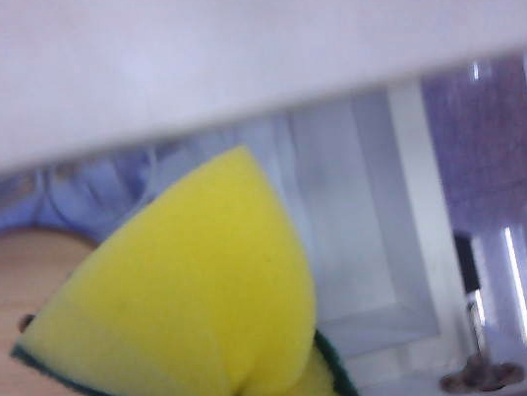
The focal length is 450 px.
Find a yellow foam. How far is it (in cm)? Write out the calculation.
Position in the image: (186, 314)
Edges: (119, 230), (251, 392)
Size in pixels = √((251 − 119)² + (392 − 230)²) = 209 px
True size ≈ 4.7 cm
Distance = focal length × true size ÷ size in pixels = 450 × 4.7 ÷ 209 = 10.1 cm
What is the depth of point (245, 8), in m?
0.143
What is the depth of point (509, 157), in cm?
91.7
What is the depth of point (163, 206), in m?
0.108
